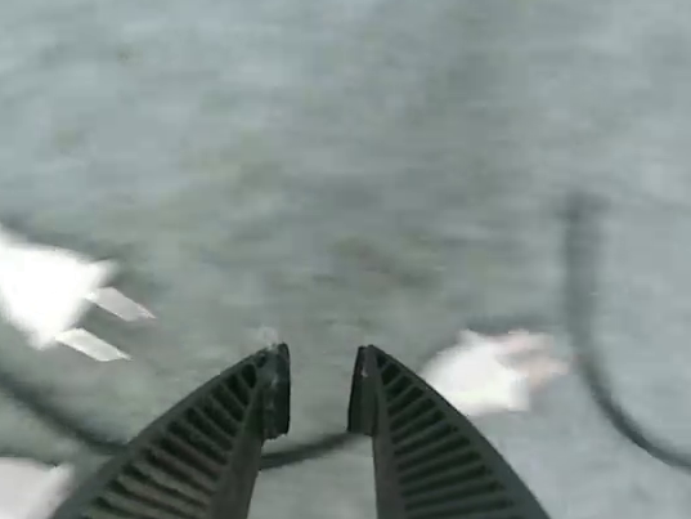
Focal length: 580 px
### depth check: the surface at (391, 193) vs the surface at (614, 406), which is farther
Return JSON.
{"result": "surface at (614, 406)"}

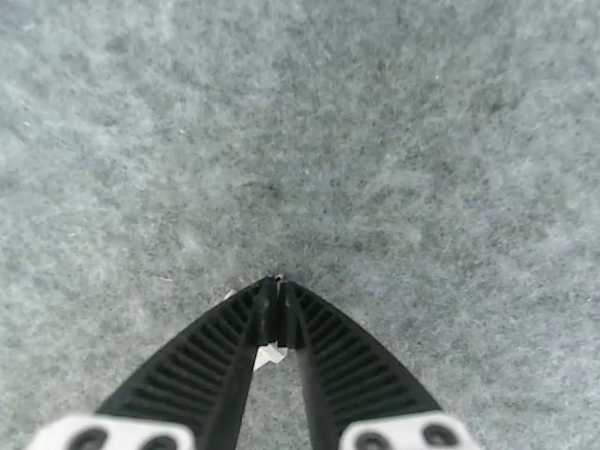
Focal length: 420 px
### depth check: the surface at (237, 399) vs the surface at (74, 202), which is farther
Return JSON.
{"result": "surface at (74, 202)"}

